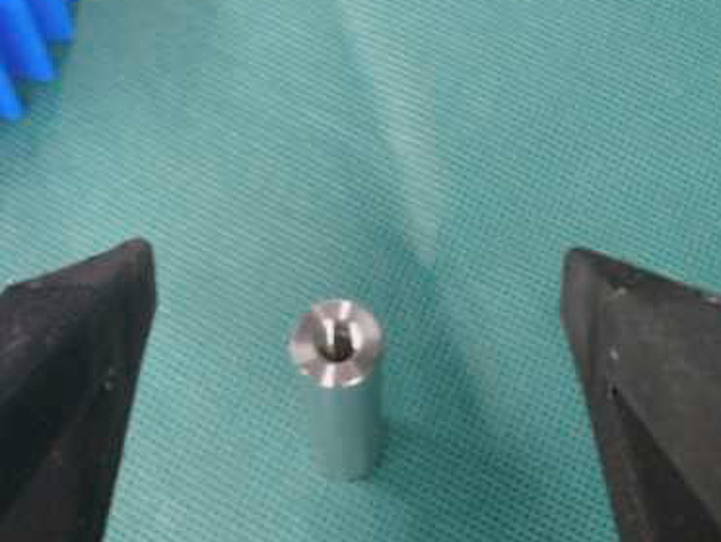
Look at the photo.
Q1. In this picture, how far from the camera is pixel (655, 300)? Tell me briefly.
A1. Close to 5.1 in.

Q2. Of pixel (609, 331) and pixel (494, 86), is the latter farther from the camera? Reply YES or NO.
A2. YES.

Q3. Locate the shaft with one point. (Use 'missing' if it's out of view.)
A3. (337, 391)

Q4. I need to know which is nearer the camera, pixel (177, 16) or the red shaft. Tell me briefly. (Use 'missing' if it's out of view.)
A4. missing

